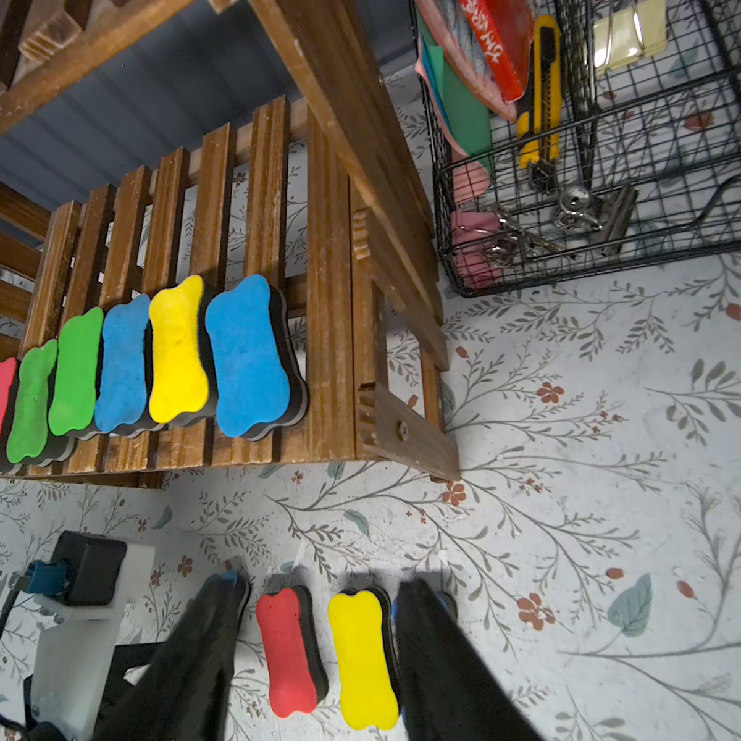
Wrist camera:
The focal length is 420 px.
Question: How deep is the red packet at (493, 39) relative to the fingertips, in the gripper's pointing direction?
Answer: Something like 0.289 meters.

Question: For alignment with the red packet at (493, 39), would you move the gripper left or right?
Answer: Right, that's it.

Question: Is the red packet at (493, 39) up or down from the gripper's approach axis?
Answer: The gripper should go up.

